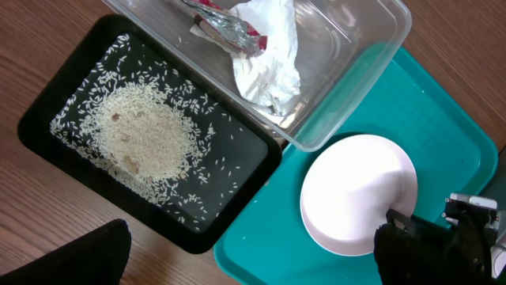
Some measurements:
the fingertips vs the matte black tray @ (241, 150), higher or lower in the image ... Lower.
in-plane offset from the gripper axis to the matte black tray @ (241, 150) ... 0.018 m to the left, 0.097 m down.
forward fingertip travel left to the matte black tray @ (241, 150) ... 0.251 m.
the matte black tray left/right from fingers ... 0.018 m to the left.
